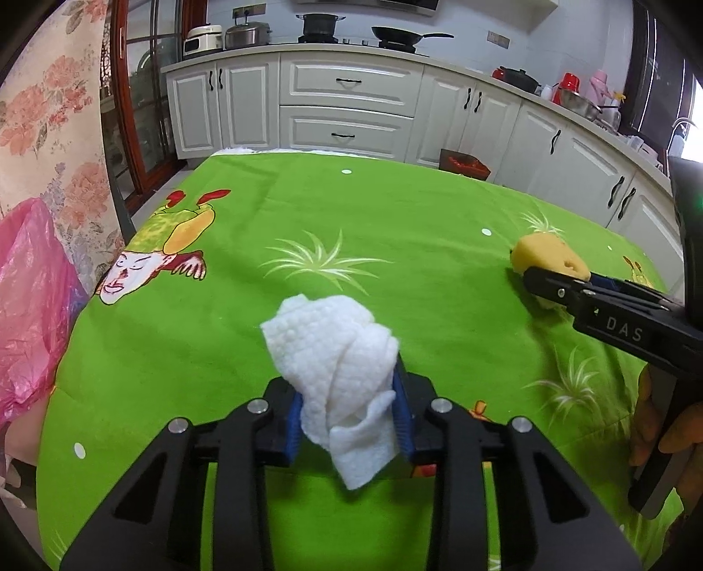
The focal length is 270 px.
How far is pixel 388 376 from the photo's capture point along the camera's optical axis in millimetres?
93

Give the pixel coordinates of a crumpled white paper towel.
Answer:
(333,343)

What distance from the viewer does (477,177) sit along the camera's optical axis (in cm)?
121.8

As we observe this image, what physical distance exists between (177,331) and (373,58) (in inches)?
58.00

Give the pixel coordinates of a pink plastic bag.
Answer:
[31,307]

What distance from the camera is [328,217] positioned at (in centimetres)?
20.8

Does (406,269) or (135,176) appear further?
(135,176)

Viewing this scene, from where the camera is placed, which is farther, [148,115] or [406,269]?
[148,115]

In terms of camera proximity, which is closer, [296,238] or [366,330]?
[366,330]

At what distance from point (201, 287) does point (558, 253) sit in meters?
0.25

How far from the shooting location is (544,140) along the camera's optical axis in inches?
35.53

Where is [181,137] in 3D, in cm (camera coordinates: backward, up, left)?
(-130.7, 98.7, 110.0)

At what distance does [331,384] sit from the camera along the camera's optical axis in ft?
0.29

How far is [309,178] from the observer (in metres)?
0.25

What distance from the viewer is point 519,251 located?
0.553ft

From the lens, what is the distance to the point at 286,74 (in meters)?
1.06

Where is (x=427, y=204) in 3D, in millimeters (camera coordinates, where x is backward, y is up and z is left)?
(-237, 79, -72)

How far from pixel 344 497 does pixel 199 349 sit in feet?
0.33

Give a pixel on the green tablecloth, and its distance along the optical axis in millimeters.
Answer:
[395,211], 223 millimeters

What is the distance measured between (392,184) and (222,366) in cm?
22.2
